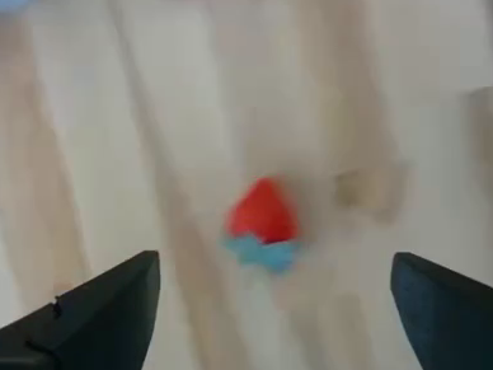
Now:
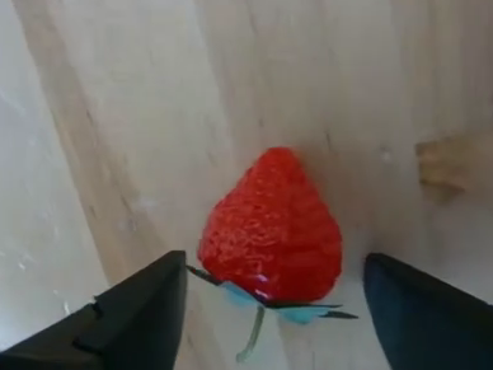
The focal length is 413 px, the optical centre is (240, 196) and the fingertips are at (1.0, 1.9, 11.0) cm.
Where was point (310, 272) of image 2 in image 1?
[281, 231]
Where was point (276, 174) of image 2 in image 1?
[261, 189]
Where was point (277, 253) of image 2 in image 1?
[262, 223]
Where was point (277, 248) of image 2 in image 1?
[262, 221]
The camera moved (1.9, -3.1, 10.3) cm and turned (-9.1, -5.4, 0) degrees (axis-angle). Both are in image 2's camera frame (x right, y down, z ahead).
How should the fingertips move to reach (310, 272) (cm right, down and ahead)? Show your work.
Same point in image 1: (281, 231)
Lens distortion: small
With the camera's turn undone = (281, 231) rotated by (9.1, 5.4, 0) degrees = (321, 165)
Parallax in y = 165 − 272 = -107 px
Pixels from centre = 165 − 196 = -31 px
Depth = (focal length × move down − pixels from centre × move ahead) ÷ parallax = (413 × (-3.1) − (-31) × 10.3) ÷ (-107) = (-1280.3 − (-319.3)) ÷ (-107) = -961 ÷ (-107) = 9.0 cm
Right of the camera = (x − centre x) × depth ÷ focal length = (310 − 240) × 9.0 ÷ 413 = 1.5 cm
Down from the camera = (y − centre y) × depth ÷ focal length = (272 − 196) × 9.0 ÷ 413 = 1.7 cm
From the fingertips = (right, down, depth) − fingertips = (1.5, 1.7, 9.0) − (1.0, 1.9, 11.0) = (0.5, -0.2, -2.0) cm
If I closed now, would that point be between the fingertips? yes
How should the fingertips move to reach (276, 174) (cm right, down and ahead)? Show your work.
Same point in image 1: (261, 189)
Lens distortion: small
With the camera's turn undone = (261, 189) rotated by (9.1, 5.4, 0) degrees = (301, 122)
Parallax in y = 122 − 174 = -52 px
Pixels from centre = 122 − 196 = -74 px
Depth = (focal length × move down − pixels from centre × move ahead) ÷ parallax = (413 × (-3.1) − (-74) × 10.3) ÷ (-52) = (-1280.3 − (-762.2)) ÷ (-52) = -518.1 ÷ (-52) = 10.0 cm
Right of the camera = (x − centre x) × depth ÷ focal length = (276 − 240) × 10.0 ÷ 413 = 0.9 cm
Down from the camera = (y − centre y) × depth ÷ focal length = (174 − 196) × 10.0 ÷ 413 = -0.5 cm
From the fingertips = (right, down, depth) − fingertips = (0.9, -0.5, 10.0) − (1.0, 1.9, 11.0) = (-0.1, -2.4, -1.0) cm
If I closed now, would that point be between the fingertips? no
